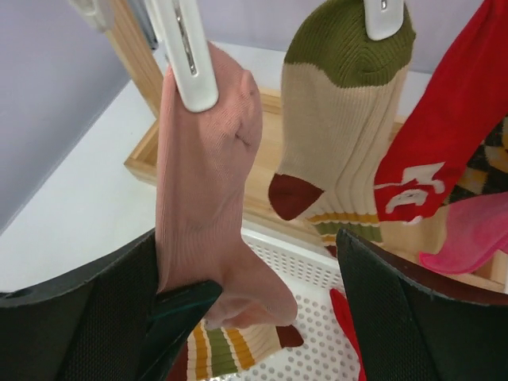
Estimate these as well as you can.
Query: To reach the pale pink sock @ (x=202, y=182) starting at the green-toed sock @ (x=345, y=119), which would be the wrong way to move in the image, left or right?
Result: Right
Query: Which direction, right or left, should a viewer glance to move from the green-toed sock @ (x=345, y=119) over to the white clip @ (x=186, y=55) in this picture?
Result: Left
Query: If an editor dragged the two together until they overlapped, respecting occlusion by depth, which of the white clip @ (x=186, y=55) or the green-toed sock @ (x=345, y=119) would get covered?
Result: The green-toed sock
